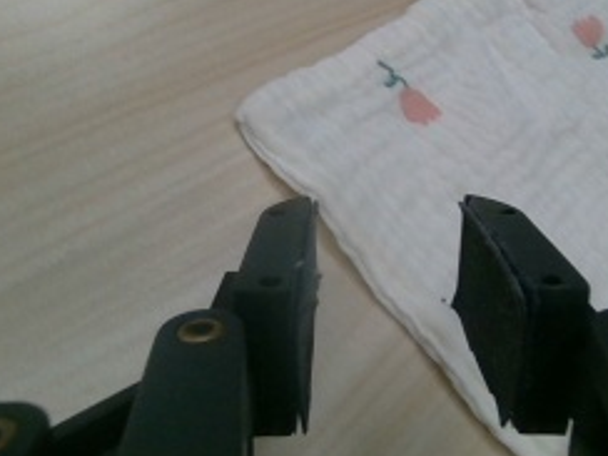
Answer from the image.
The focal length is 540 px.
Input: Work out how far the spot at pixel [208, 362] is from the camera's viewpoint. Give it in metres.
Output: Relative to the camera, the spot at pixel [208, 362] sits at a depth of 0.064 m.
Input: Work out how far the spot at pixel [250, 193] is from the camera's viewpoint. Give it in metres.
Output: Relative to the camera, the spot at pixel [250, 193] sits at a depth of 0.155 m.
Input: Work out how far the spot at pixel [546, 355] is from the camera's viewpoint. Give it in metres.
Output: Relative to the camera, the spot at pixel [546, 355] sits at a depth of 0.070 m.
